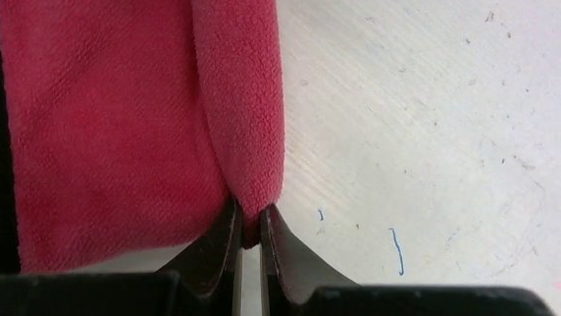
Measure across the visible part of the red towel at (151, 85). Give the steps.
Real size ≈ 10.6 cm
Edge pixels: (7, 98), (280, 74)
Apparent size = √((280 − 7)² + (98 − 74)²) = 274 px
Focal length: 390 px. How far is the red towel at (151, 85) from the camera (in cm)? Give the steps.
Depth = focal length × real size / apparent size = 390 × 10.6 / 274 = 15.1 cm
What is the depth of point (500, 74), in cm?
20.5
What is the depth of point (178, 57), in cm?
16.2
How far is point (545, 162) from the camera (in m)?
0.211
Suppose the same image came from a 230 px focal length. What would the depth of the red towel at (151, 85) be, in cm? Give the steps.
Depth = focal length × real size / apparent size = 230 × 10.6 / 274 = 8.9 cm
